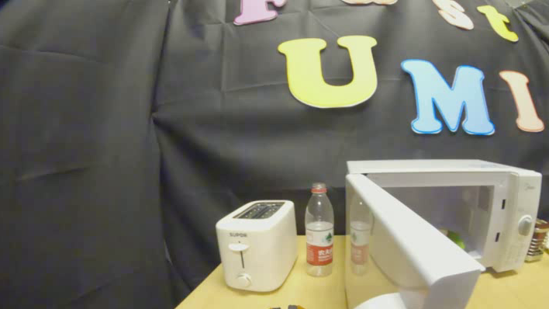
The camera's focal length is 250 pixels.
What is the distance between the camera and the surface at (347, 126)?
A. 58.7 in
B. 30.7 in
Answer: B. 30.7 in
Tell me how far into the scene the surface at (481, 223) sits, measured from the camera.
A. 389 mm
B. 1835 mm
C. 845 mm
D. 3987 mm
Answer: A. 389 mm
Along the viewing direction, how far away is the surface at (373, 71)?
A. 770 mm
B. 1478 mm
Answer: A. 770 mm
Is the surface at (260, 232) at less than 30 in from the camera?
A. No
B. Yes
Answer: B. Yes
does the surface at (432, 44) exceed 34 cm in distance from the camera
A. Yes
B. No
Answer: A. Yes
